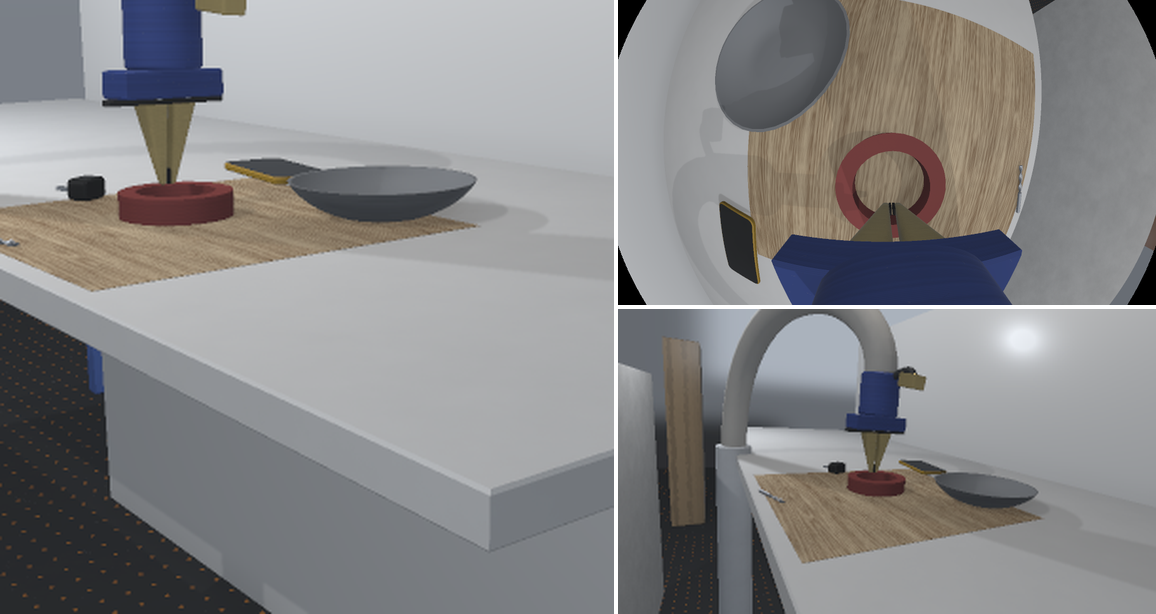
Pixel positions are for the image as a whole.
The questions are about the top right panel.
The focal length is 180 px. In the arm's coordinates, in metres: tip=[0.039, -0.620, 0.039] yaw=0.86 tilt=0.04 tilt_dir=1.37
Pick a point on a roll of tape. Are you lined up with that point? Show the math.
Roll of tape: at (882, 144)
Where the gripper would land: (889, 195)
Error right in the image ≈ -0.009 m
Error up in the image ≈ 0.057 m
Image right, in the arm's axes = (cos(yaw), sin(yaw)) = (cos(0.86), sin(0.86)) = (0.652, 0.758)
Image up, in the arm's axes = (-sin(yaw), cos(yaw)) = (-0.758, 0.652)
Move = error right × image right + error up × image up = -0.009 × (0.652, 0.758) + 0.057 × (-0.758, 0.652) = (-0.049, 0.030) m
Goal = tip + move = (0.039, -0.620) + (-0.049, 0.030) = (-0.010, -0.590) m
Distance to move = √((-0.049)² + 0.030²) = 0.057 m
Lined up (within 0.02 m)? 0.057 ≥ 0.02, so no
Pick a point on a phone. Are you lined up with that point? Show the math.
Phone: at (740, 241)
Where the gripper would land: (889, 195)
Error right in the image ≈ -0.226 m
Error up in the image ≈ -0.090 m
Image right, in the arm's axes = (cos(yaw), sin(yaw)) = (cos(0.86), sin(0.86)) = (0.652, 0.758)
Image up, in the arm's axes = (-sin(yaw), cos(yaw)) = (-0.758, 0.652)
Move = error right × image right + error up × image up = -0.226 × (0.652, 0.758) + (-0.090) × (-0.758, 0.652) = (-0.079, -0.230) m
Goal = tip + move = (0.039, -0.620) + (-0.079, -0.230) = (-0.040, -0.850) m
Distance to move = √((-0.079)² + (-0.230)²) = 0.243 m
Lined up (within 0.02 m)? 0.243 ≥ 0.02, so no
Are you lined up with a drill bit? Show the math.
Drill bit: at (1020, 190)
Where the gripper would land: (889, 195)
Error right in the image ≈ 0.189 m
Error up in the image ≈ -0.006 m (measured in the arm's xy plane; from this camera angle, the point appears above the landing spot)
Image right, in the arm's axes = (cos(yaw), sin(yaw)) = (cos(0.86), sin(0.86)) = (0.652, 0.758)
Image up, in the arm's axes = (-sin(yaw), cos(yaw)) = (-0.758, 0.652)
Move = error right × image right + error up × image up = 0.189 × (0.652, 0.758) + (-0.006) × (-0.758, 0.652) = (0.128, 0.139) m
Goal = tip + move = (0.039, -0.620) + (0.128, 0.139) = (0.167, -0.481) m
Distance to move = √(0.128² + 0.139²) = 0.189 m
Lined up (within 0.02 m)? 0.189 ≥ 0.02, so no
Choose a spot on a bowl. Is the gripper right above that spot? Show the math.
Bowl: at (780, 61)
Where the gripper would land: (889, 195)
Error right in the image ≈ -0.130 m
Error up in the image ≈ 0.154 m
Image right, in the arm's axes = (cos(yaw), sin(yaw)) = (cos(0.86), sin(0.86)) = (0.652, 0.758)
Image up, in the arm's axes = (-sin(yaw), cos(yaw)) = (-0.758, 0.652)
Move = error right × image right + error up × image up = -0.130 × (0.652, 0.758) + 0.154 × (-0.758, 0.652) = (-0.201, 0.002) m
Goal = tip + move = (0.039, -0.620) + (-0.201, 0.002) = (-0.162, -0.618) m
Distance to move = √((-0.201)² + 0.002²) = 0.201 m
Lined up (within 0.02 m)? 0.201 ≥ 0.02, so no
